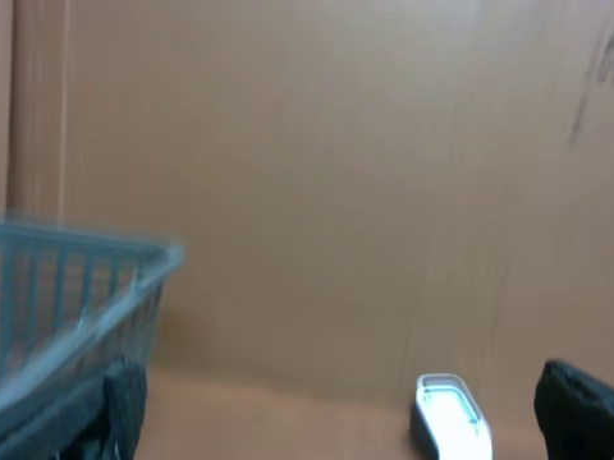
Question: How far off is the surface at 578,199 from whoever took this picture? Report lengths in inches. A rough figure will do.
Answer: It's 26 in away.

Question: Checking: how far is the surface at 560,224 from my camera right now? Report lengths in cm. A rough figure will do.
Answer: It's about 67 cm away.

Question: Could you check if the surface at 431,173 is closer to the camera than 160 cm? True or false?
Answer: true

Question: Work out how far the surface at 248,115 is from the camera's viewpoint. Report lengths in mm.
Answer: Roughly 688 mm from the viewpoint.

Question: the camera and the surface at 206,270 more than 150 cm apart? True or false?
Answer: false

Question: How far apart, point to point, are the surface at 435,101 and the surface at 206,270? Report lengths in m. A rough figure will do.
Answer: That's roughly 0.48 m.

